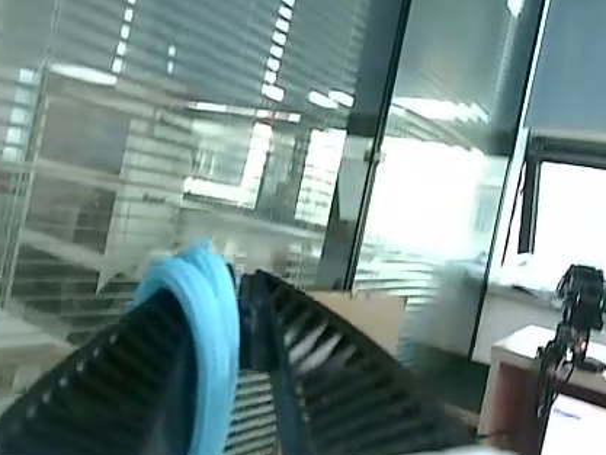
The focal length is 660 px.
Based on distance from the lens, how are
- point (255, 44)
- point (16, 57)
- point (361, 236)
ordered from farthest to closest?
point (361, 236) → point (255, 44) → point (16, 57)

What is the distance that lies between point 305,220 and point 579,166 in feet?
4.86

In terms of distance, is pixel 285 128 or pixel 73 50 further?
pixel 285 128

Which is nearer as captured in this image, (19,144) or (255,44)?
(19,144)

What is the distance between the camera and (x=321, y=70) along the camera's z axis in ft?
3.88

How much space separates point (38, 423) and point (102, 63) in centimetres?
77.4

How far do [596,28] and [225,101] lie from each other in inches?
70.91

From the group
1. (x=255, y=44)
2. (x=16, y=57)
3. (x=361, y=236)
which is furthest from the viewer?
(x=361, y=236)

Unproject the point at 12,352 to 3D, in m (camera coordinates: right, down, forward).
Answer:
(-0.353, 0.152, 0.792)

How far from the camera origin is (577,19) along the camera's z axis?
7.659 feet

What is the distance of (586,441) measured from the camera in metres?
1.25

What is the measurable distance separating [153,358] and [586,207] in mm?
2465

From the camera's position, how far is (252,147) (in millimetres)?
1074

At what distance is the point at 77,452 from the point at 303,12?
109.0 centimetres

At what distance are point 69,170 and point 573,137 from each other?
1977 mm

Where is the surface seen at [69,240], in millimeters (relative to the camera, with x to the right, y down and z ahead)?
(-298, 17, 823)

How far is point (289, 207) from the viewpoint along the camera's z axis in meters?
1.21

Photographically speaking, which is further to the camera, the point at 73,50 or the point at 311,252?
the point at 311,252

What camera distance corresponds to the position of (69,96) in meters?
0.77

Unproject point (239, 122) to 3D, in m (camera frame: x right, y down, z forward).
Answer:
(-0.102, -0.167, 1.036)

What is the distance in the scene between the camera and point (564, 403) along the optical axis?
1265 millimetres

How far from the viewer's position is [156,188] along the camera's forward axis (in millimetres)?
923

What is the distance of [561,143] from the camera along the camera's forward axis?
2.36 meters
